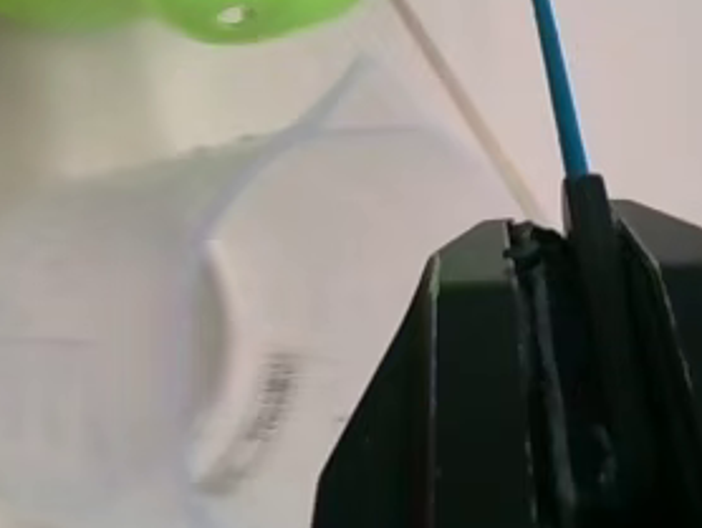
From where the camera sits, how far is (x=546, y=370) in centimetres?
7.1

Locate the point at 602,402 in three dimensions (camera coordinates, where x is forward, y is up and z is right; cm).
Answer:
(6.8, -1.0, 1.7)

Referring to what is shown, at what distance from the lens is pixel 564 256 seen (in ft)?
0.269

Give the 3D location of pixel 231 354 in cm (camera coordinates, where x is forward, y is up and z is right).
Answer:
(25.0, -2.2, -2.8)

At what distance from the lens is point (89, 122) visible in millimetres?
246

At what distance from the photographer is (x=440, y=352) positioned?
0.068m

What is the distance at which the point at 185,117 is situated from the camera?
0.264 metres

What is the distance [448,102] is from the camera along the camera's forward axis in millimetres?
332

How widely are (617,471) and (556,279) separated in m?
0.020

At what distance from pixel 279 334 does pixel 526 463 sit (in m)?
0.195

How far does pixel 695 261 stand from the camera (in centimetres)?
7.2

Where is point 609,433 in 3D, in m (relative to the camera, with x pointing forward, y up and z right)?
(0.066, -0.011, 0.017)

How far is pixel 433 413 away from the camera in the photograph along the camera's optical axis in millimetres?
63

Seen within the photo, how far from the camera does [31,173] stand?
23.5 cm
